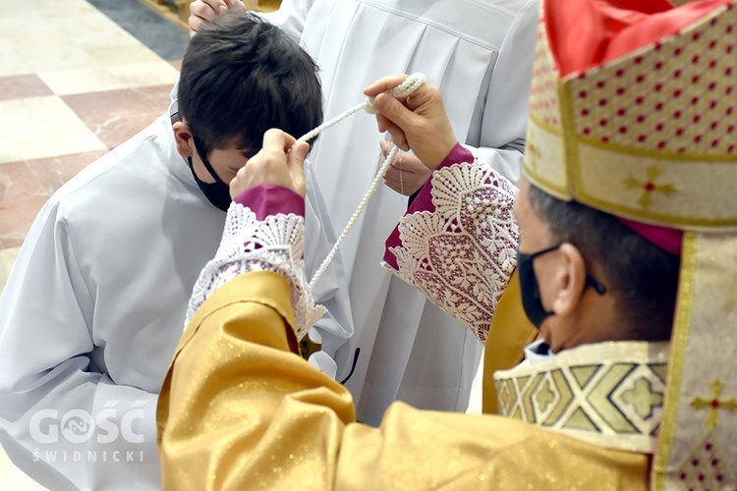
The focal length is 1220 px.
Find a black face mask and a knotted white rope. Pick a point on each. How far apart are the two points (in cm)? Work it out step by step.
Black face mask: pixel (534, 288), depth ≈ 114.2 cm
Knotted white rope: pixel (385, 165), depth ≈ 143.9 cm
Offset in the image plane ≈ 19.0 cm
Depth offset = 143.9 - 114.2 = 29.7 cm
Total distance = √(offset in the image plane² + depth offset²) = √(19.0² + 29.7²) = 35.3 cm
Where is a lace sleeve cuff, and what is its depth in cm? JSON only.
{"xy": [461, 243], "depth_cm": 144.6}
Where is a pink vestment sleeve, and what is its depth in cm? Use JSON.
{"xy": [425, 199], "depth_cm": 145.3}
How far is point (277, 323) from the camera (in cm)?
119.3
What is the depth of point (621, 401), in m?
1.07
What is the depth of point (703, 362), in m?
1.03
